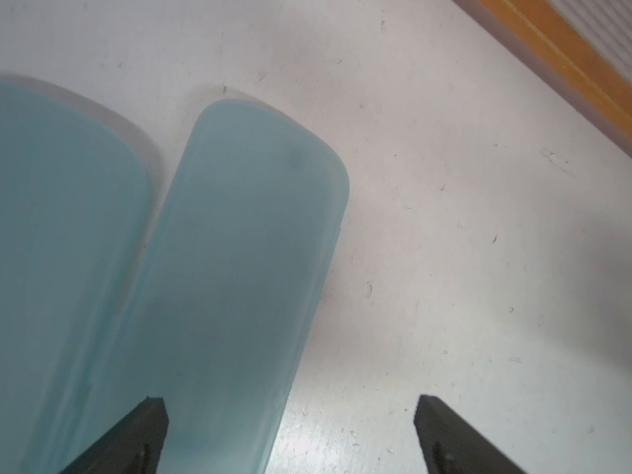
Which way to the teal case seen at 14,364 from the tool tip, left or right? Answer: left
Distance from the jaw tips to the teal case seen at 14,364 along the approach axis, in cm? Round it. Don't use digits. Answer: one centimetre
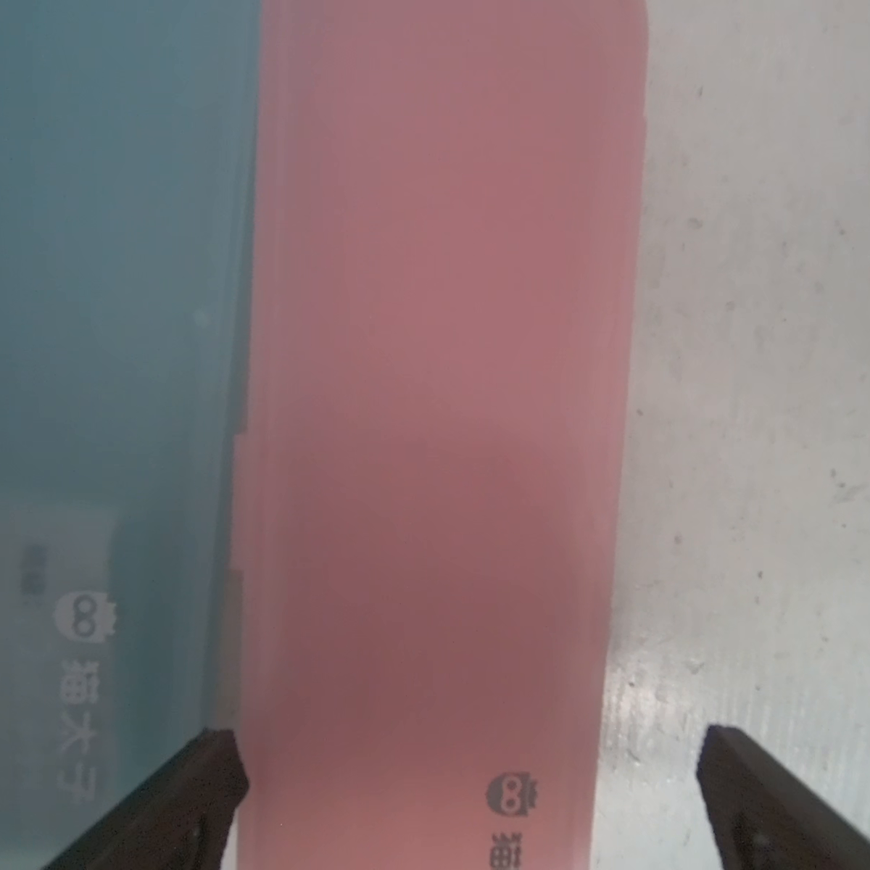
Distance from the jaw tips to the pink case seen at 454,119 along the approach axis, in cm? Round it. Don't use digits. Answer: six centimetres
